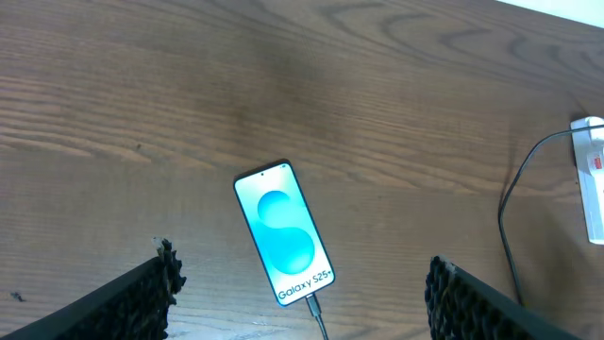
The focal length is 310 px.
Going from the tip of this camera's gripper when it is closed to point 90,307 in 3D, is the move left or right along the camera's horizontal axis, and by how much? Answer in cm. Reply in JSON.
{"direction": "left", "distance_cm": 4.4}

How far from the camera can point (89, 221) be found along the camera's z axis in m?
0.330

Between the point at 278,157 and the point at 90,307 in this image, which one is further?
the point at 278,157

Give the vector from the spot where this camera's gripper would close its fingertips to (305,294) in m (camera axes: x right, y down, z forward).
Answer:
(0.002, 0.112, 0.264)

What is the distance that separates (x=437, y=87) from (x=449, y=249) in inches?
9.59

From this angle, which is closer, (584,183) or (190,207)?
(190,207)

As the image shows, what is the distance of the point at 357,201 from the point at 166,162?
241 mm

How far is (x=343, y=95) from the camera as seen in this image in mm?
431

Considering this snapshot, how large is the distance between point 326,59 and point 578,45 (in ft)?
1.650

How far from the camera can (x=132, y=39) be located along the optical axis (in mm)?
378

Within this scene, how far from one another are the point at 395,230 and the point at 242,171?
0.711ft

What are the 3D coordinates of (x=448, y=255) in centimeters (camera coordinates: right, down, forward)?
(19.9, 11.8, 42.1)

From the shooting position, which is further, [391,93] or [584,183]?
[584,183]

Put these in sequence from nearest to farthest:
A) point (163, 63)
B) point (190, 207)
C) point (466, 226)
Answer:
point (190, 207) < point (163, 63) < point (466, 226)

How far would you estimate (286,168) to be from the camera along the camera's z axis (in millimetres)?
381

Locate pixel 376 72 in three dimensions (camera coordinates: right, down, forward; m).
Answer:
(0.106, -0.144, 0.451)

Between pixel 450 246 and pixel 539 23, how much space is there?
457 mm

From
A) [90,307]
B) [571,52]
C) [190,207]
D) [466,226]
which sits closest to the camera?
[90,307]

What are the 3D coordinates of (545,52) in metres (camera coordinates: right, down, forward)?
(0.431, -0.211, 0.543)

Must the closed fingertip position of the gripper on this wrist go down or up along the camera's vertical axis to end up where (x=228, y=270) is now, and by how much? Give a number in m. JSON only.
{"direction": "down", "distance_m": 0.082}

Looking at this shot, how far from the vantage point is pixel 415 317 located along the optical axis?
1.289ft

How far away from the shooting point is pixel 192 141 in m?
0.372

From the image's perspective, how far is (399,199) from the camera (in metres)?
0.420

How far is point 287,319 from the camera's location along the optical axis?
357 mm

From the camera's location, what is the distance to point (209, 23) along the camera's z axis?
406mm

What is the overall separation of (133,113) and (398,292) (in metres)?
0.396

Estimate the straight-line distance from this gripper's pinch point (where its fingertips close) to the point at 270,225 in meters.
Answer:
0.274
